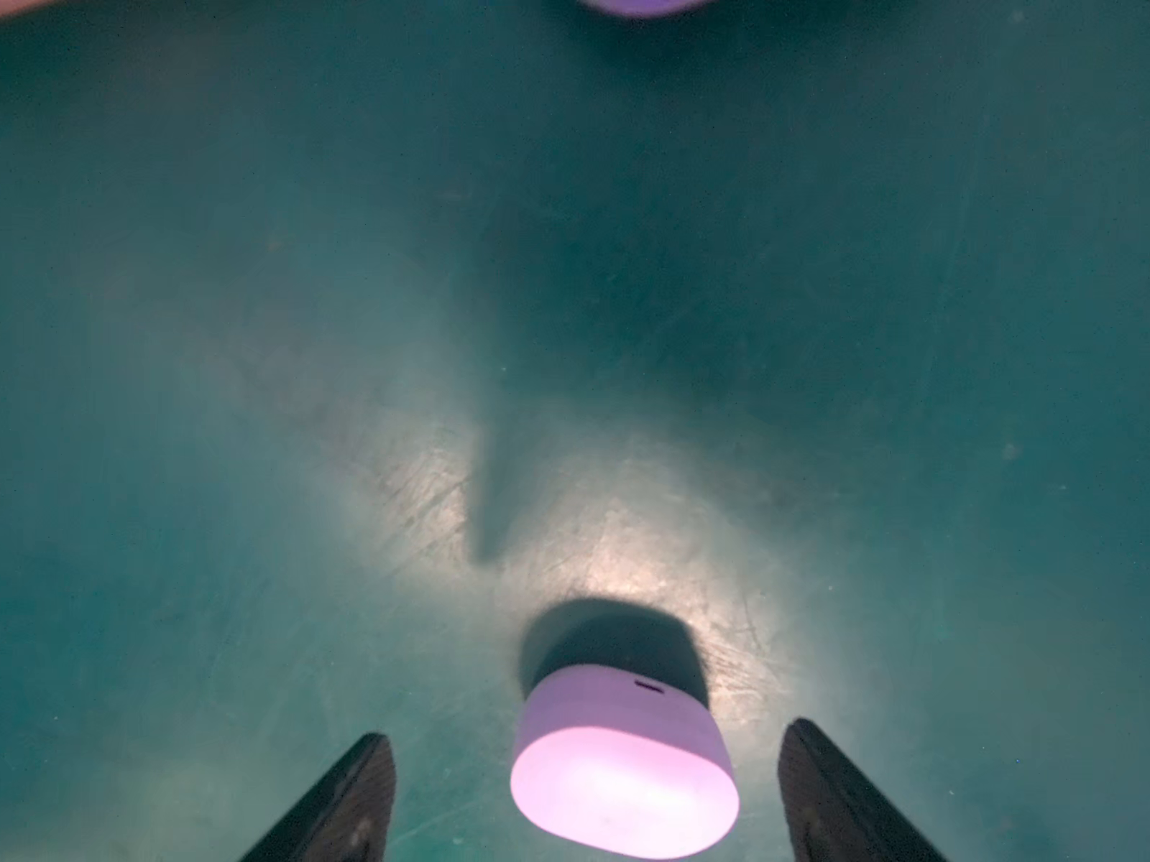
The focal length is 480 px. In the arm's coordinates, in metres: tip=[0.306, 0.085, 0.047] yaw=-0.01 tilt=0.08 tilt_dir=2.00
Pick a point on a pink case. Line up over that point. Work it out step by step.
Pink case: at (622, 776)
Going straight down, the gripper lands at: (575, 614)
Offset right in the image ≈ 0.012 m
Offset up in the image ≈ -0.027 m
Image right, in the arm's axes = (cos(yaw), sin(yaw)) = (cos(-0.01), sin(-0.01)) = (1.000, -0.010)
Image up, in the arm's axes = (-sin(yaw), cos(yaw)) = (0.010, 1.000)
Move = offset right × image right + offset up × image up = 0.012 × (1.000, -0.010) + (-0.027) × (0.010, 1.000) = (0.012, -0.027) m
Goal = tip + move = (0.306, 0.085) + (0.012, -0.027) = (0.318, 0.058) m
Distance to move = √(0.012² + (-0.027)²) = 0.030 m
Already lined up (within 0.02 m)? 0.030 ≥ 0.02, so no
